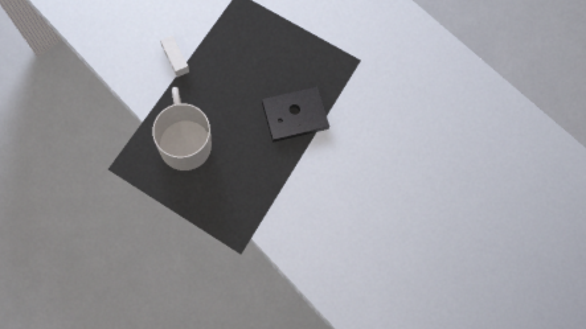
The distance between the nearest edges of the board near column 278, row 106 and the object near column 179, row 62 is 5.3 inches.
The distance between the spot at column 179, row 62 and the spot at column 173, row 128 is 4.4 inches.
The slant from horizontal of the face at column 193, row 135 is 0°.
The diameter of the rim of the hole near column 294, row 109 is 0.7 inches.
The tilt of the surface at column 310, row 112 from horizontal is 0°.
